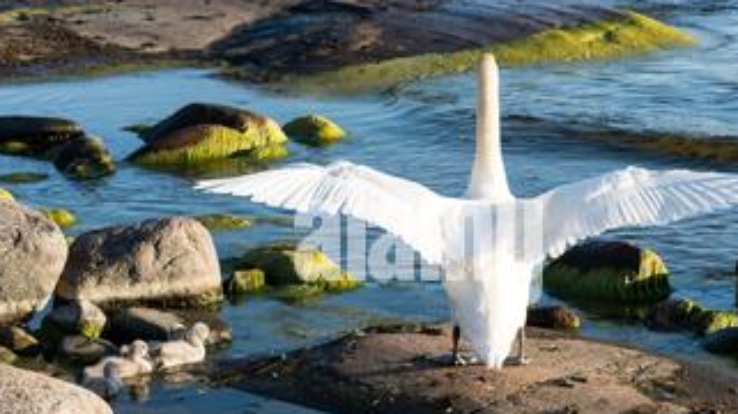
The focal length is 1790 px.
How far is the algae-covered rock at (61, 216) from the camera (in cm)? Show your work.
Edges: (50, 208), (74, 225)
Real size ≈ 29.3 cm
Size in the image = √((74 - 50)² + (225 - 208)²) = 29 px
Distance = focal length · real size / size in the image = 1790 · 29.3 / 29 = 1808.5 cm
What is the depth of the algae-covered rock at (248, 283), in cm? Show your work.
Edges: (225, 284), (266, 280)
Real size ≈ 35.4 cm
Size in the image = √((266 - 225)² + (284 - 280)²) = 41 px
Distance = focal length · real size / size in the image = 1790 · 35.4 / 41 = 1545.5 cm
